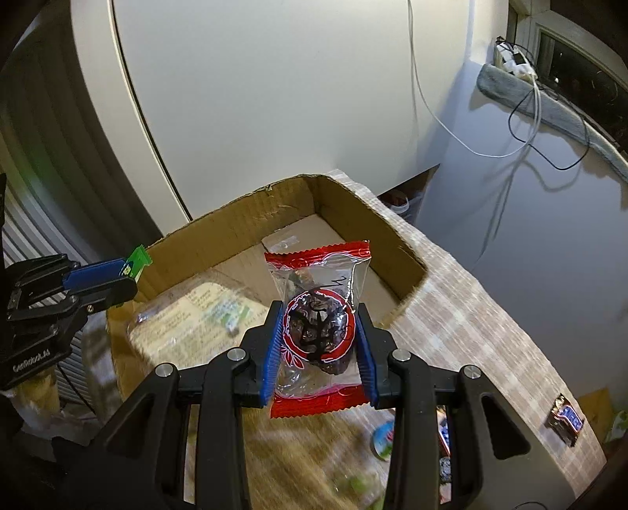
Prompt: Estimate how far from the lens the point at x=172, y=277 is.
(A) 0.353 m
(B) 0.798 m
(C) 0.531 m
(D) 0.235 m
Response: D

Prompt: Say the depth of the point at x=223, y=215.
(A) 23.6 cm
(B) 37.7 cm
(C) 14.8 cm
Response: A

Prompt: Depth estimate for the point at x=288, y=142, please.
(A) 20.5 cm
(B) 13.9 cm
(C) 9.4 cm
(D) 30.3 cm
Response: D

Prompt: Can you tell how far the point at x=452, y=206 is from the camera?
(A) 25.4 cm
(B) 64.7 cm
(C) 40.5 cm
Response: B

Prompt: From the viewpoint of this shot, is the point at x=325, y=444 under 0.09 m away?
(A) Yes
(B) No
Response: B

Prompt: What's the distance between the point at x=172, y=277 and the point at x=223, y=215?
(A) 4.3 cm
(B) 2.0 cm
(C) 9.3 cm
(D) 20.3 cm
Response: C

